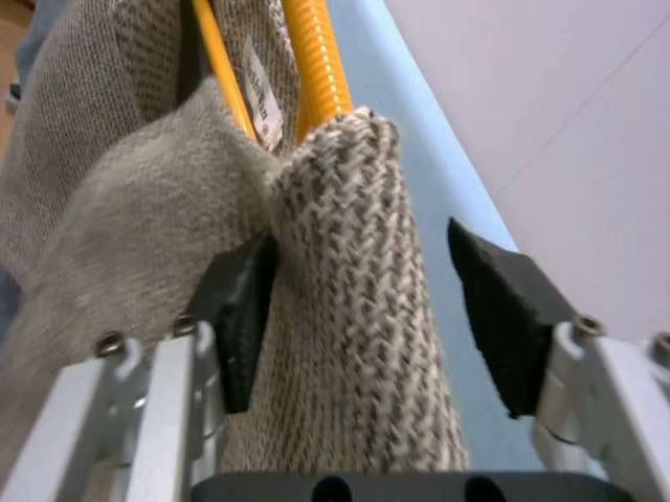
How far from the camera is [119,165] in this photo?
6.05 inches

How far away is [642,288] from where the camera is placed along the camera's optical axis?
51.1 cm

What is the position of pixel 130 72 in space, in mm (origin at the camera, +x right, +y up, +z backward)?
(-101, 68, -170)

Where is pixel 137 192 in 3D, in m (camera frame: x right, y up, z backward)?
(-0.085, 0.020, -0.147)

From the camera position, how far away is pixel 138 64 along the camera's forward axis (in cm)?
17.0

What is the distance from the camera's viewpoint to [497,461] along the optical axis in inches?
19.45

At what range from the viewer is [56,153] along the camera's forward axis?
17.6cm

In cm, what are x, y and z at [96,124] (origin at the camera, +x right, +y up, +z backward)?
(-12.1, 5.0, -17.4)

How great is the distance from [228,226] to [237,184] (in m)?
0.013

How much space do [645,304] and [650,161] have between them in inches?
6.43

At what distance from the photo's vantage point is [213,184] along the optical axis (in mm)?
142

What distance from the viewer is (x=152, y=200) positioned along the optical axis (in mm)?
147

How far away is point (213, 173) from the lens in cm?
14.3

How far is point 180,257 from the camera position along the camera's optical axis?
0.471ft
